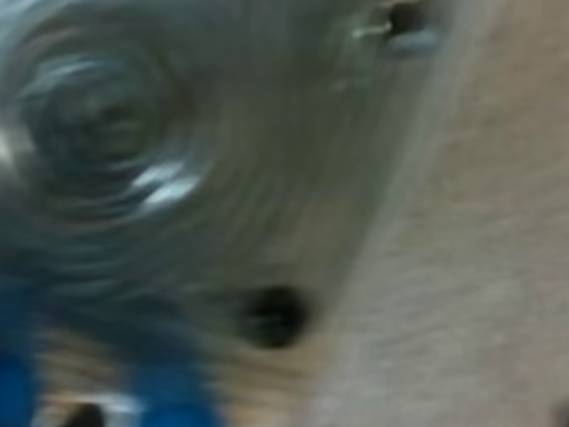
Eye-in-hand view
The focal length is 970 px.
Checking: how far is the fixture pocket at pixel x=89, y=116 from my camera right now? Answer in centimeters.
13.6cm.

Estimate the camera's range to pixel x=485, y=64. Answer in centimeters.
That's 20.2cm.

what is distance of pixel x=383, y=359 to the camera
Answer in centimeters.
Looks like 21.5cm.

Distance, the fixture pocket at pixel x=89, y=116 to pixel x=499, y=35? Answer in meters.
Roughly 0.101m.

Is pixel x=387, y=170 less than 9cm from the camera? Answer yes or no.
No.

